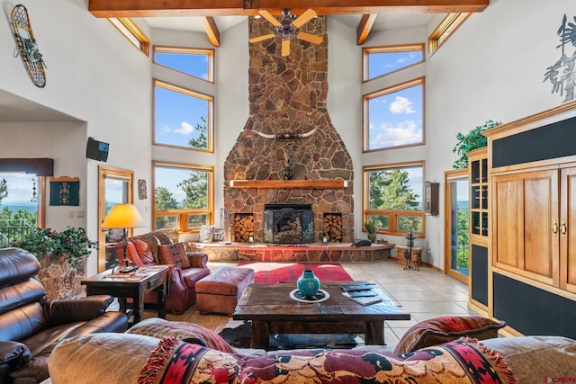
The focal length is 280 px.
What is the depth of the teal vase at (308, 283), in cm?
262.9
